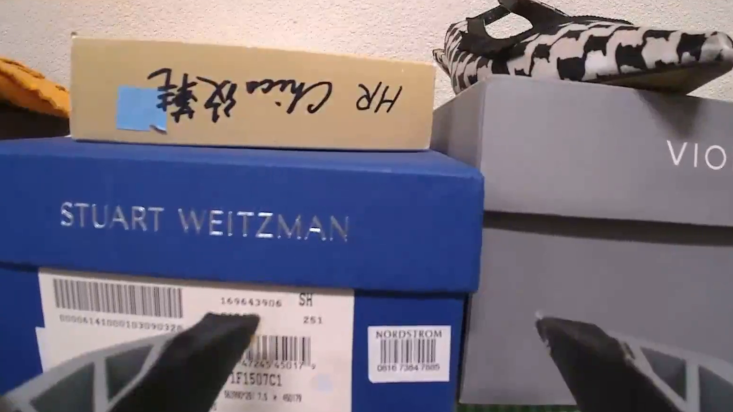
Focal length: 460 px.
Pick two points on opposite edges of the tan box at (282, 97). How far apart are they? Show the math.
Physical size ~ 14.4 cm
Edges: (71, 88), (432, 105)
Size in the image = sqrt((432 - 71)**2 + (105 - 88)**2) = 361 px
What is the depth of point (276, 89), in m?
0.18
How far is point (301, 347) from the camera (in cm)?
14.4
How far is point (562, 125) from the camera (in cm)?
14.6
